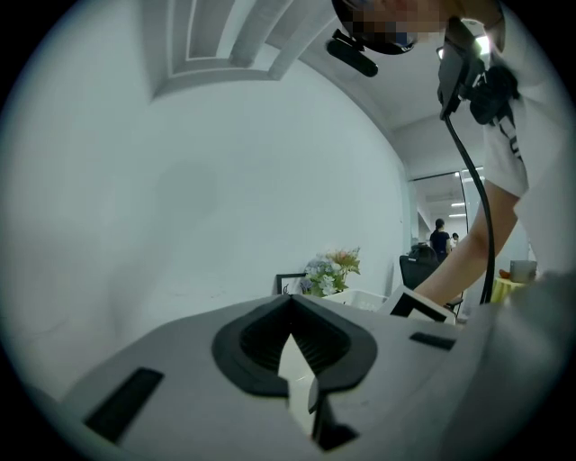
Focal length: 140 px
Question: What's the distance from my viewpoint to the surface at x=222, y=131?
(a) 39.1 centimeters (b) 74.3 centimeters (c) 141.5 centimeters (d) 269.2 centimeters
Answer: a

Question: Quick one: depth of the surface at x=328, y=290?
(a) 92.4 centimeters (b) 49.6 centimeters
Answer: b

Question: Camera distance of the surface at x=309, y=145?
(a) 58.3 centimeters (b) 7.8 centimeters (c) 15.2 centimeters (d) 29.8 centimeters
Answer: a

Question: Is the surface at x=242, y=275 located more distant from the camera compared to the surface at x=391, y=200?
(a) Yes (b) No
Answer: b

